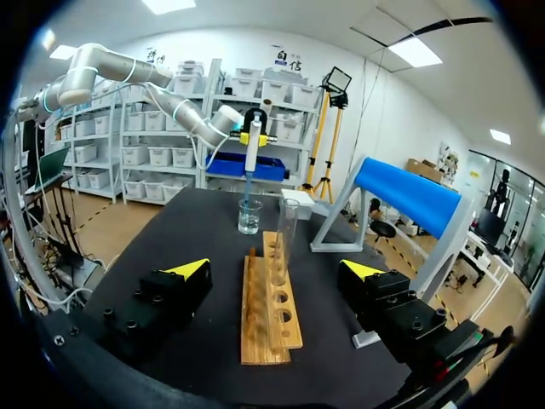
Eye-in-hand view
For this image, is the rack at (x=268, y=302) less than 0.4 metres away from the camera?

yep

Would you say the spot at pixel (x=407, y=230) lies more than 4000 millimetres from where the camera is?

nope

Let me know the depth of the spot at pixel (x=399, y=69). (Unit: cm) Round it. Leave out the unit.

177

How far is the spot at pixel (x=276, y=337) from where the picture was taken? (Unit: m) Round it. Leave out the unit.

0.15

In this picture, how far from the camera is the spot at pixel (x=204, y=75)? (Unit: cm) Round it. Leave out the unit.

178

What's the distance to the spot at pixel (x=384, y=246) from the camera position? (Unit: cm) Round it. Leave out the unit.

197

